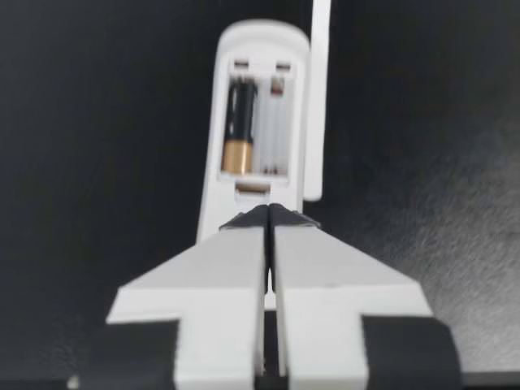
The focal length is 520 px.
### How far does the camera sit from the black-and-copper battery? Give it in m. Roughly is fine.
0.23

